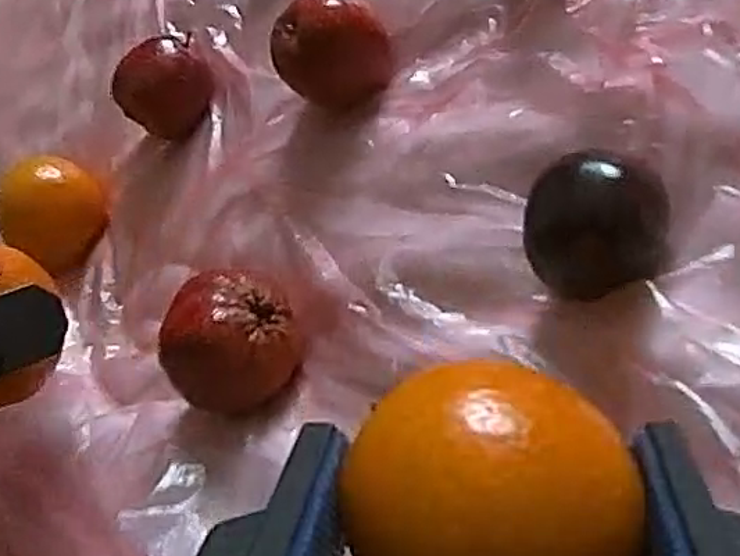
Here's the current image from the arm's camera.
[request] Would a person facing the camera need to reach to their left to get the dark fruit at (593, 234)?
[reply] yes
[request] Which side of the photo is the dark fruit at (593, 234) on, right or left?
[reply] right
